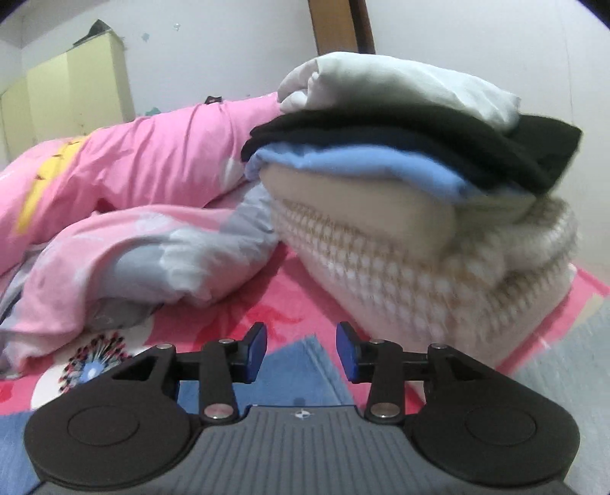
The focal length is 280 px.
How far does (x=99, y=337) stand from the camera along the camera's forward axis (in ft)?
1.005

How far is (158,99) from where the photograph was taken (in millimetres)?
1648

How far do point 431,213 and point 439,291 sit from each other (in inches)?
1.54

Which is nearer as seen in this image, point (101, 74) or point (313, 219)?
point (313, 219)

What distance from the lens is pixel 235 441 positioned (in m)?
0.047

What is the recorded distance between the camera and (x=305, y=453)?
4.4 centimetres

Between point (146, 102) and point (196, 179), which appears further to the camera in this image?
point (146, 102)

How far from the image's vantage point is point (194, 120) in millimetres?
363

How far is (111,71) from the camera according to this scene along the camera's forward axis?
3.953 feet

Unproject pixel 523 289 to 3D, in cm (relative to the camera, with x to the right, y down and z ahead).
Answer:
(14.1, 1.7, 14.2)

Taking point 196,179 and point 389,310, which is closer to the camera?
point 389,310

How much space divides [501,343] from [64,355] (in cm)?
48.9

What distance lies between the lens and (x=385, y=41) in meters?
1.121

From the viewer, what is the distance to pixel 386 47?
1139mm

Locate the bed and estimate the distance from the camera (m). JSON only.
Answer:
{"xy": [282, 305], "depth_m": 0.322}

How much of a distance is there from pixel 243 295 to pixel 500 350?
28.3 centimetres

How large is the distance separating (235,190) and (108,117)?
63.98 inches

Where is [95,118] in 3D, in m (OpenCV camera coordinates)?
(-1.292, -0.899, 1.276)
